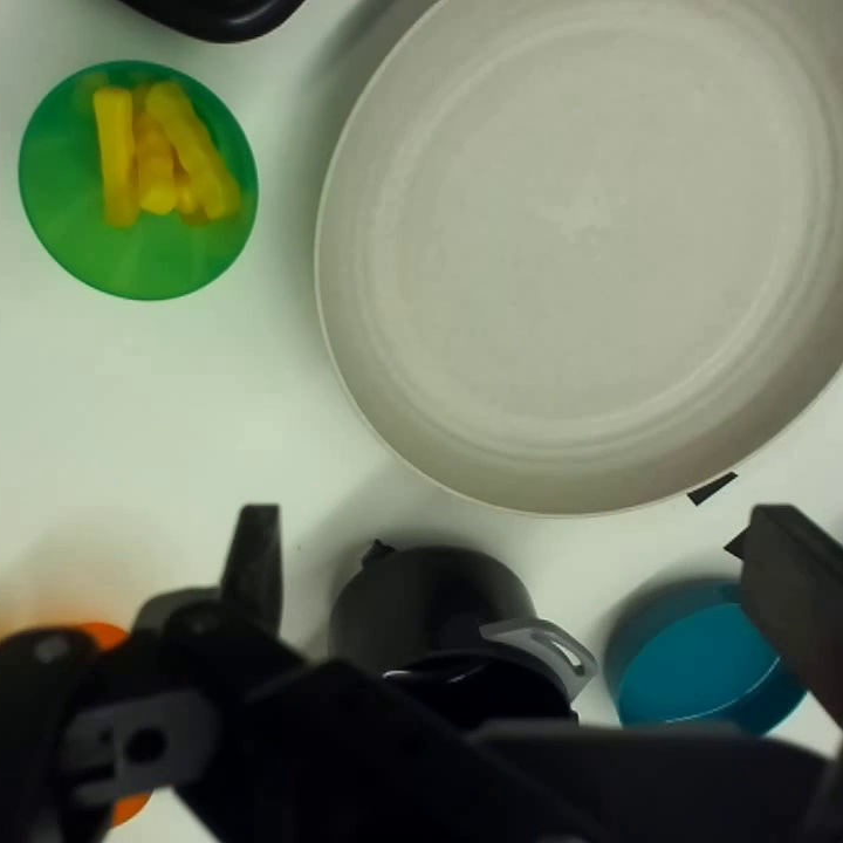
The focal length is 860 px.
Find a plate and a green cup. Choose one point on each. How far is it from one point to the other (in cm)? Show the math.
Plate: pixel (616, 214), depth ≈ 37.7 cm
Green cup: pixel (148, 261), depth ≈ 31.1 cm
Offset in the image plane ≈ 19.3 cm
Depth offset = 37.7 - 31.1 = 6.6 cm
Distance = √(offset in the image plane² + depth offset²) = √(19.3² + 6.6²) = 20.4 cm
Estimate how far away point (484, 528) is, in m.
0.45
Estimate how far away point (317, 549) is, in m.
0.45
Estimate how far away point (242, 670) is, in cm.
10.5
